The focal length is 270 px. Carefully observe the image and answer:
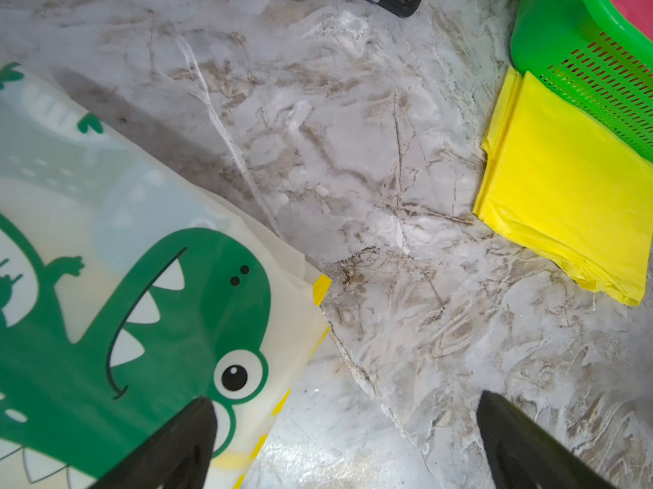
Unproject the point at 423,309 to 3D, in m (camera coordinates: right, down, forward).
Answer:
(0.086, 0.053, 0.233)

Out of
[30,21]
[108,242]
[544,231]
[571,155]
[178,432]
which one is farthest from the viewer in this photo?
[571,155]

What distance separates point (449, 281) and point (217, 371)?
0.198 metres

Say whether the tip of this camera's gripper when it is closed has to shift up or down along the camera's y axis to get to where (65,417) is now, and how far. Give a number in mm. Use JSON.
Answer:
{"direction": "down", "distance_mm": 22}

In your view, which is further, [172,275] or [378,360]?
[378,360]

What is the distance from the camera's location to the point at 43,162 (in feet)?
0.476

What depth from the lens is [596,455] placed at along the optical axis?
0.255m

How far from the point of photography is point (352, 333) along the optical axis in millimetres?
216

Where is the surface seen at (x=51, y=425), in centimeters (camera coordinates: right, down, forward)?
(-12.5, 7.8, 13.4)

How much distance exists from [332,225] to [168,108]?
0.142m

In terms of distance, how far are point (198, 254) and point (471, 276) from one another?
0.229 m

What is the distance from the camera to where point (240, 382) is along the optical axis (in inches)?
5.46

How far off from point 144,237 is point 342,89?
7.53 inches

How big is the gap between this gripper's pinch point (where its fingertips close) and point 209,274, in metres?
0.091

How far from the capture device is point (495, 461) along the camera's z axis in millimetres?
79

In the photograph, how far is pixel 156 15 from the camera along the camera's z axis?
21.7cm

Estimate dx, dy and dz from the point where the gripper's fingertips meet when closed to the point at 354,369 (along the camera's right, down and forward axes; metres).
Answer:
(0.015, 0.039, 0.119)

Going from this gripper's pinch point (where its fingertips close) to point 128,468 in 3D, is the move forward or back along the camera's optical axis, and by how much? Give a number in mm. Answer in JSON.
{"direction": "back", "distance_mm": 27}

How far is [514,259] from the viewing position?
10.38 inches

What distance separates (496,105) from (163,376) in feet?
1.164

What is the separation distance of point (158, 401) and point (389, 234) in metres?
0.185

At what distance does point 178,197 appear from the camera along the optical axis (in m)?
0.145

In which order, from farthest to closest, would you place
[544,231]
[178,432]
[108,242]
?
[544,231] → [108,242] → [178,432]

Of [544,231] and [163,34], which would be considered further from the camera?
[544,231]

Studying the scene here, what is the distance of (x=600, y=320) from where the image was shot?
28.0cm

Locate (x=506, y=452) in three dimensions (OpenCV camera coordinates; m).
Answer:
(0.052, 0.056, 0.073)
